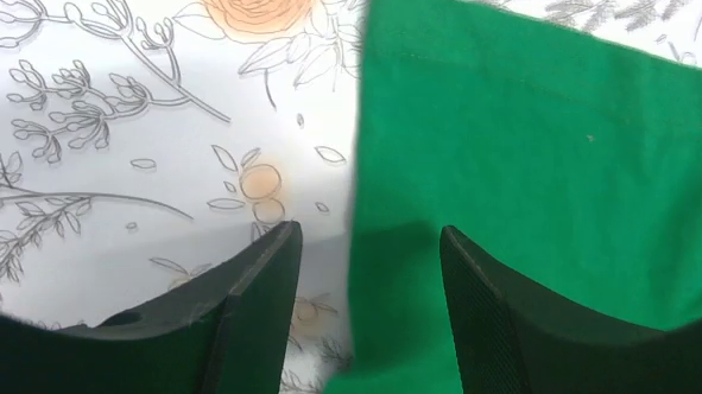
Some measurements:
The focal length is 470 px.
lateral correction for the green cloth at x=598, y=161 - Right
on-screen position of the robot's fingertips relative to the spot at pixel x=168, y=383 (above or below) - Above
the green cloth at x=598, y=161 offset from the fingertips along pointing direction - 3.4 centimeters
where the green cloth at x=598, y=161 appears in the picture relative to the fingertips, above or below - Above
